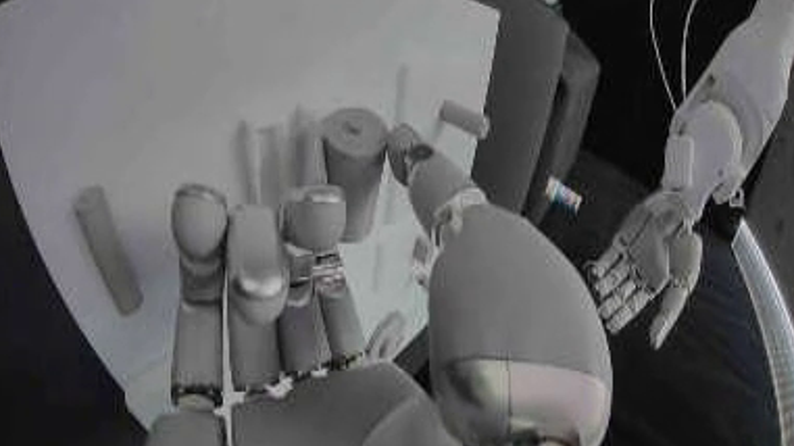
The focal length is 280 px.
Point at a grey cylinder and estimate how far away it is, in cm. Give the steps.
Position in the image: (353, 136)
Opposite edges: (328, 175), (380, 175)
Size in pixels = 380 − 328 = 52 px
Actual size ≈ 2.8 cm
Depth = focal length × actual size ÷ size in pixels = 280 × 2.8 ÷ 52 = 15.1 cm
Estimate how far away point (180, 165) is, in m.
0.113
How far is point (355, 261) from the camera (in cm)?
23.4
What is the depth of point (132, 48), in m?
0.081
